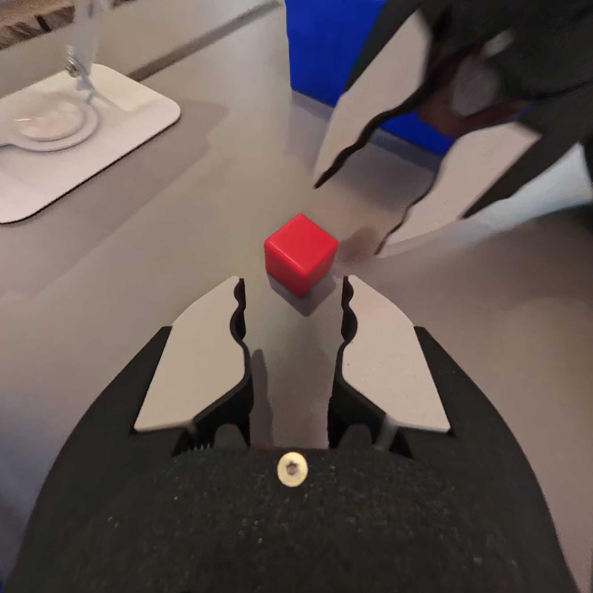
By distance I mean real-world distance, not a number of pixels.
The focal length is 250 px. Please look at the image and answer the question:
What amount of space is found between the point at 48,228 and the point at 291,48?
32.4cm

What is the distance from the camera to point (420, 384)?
7.0cm

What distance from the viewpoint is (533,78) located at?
98 mm

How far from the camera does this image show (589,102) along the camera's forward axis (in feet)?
0.31

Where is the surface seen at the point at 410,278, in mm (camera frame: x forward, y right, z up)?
(226, 104, 16)

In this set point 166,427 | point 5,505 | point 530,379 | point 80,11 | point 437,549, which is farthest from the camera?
point 80,11

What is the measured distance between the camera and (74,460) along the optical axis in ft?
0.18

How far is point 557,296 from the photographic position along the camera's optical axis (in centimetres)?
22.9

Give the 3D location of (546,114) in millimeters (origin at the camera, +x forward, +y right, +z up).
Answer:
(102, 103, 75)

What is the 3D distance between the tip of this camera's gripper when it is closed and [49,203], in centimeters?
25.4

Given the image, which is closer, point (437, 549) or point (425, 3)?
point (437, 549)

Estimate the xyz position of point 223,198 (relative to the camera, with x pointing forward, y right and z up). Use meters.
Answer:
(0.249, -0.073, 0.098)

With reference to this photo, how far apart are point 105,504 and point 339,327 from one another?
0.17 m

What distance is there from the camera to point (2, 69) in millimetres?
307

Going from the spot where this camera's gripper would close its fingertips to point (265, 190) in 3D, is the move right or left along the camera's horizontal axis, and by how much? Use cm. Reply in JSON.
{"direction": "left", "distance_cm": 3.1}

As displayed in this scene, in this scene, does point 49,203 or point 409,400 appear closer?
point 409,400

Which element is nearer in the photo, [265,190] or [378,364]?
[378,364]

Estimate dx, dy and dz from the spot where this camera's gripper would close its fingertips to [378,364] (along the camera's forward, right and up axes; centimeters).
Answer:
(-6.7, 2.7, -3.0)

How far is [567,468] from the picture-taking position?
0.17 meters

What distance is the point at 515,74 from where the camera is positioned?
100mm

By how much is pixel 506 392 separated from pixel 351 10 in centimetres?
36.4

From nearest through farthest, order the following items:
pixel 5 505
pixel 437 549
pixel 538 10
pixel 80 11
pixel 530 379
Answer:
pixel 437 549
pixel 538 10
pixel 5 505
pixel 530 379
pixel 80 11

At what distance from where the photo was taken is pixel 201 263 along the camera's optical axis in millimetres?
216

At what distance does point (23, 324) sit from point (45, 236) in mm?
81

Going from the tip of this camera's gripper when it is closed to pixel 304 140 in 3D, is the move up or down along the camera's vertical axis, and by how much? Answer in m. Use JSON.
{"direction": "up", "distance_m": 0.175}

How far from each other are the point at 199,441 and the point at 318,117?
366mm
